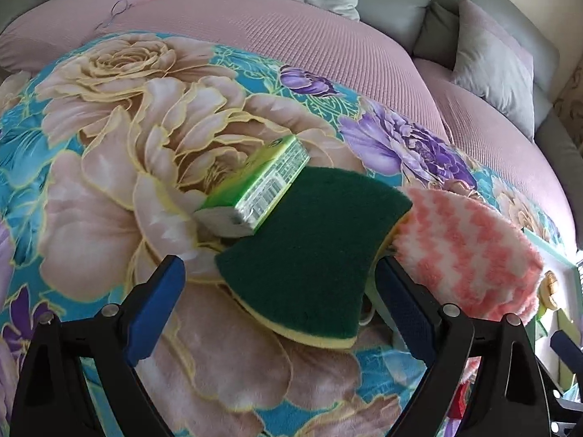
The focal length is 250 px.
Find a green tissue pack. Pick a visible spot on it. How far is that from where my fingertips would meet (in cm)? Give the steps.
Where the fingertips would meet: at (277, 255), depth: about 13.1 cm
Green tissue pack: at (237, 208), depth: about 11.4 cm
Ahead = object depth - fingertip depth = 11.4 - 13.1 = -1.7 cm
Right of the fingertips: about -1.9 cm
Down from the fingertips: about -2.6 cm
Distance = sqrt(ahead^2 + right^2 + down^2) = sqrt((-1.7)^2 + (-1.9)^2 + (-2.6)^2) = 3.6 cm
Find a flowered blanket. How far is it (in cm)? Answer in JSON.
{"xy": [84, 182], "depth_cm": 14.0}
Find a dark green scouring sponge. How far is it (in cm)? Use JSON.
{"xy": [298, 276], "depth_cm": 10.6}
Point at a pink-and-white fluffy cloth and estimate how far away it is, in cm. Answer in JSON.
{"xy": [430, 246], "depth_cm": 10.4}
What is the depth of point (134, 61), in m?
0.232
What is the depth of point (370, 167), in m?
0.220
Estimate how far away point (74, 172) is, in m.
0.140
